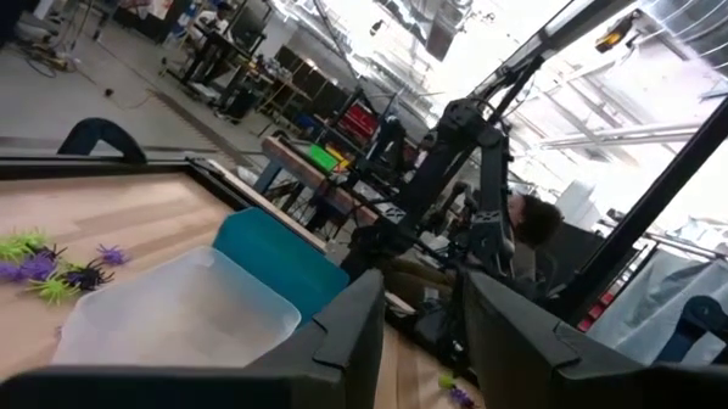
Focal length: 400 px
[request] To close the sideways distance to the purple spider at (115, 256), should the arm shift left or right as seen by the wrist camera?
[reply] left
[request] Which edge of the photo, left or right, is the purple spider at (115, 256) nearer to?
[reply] left
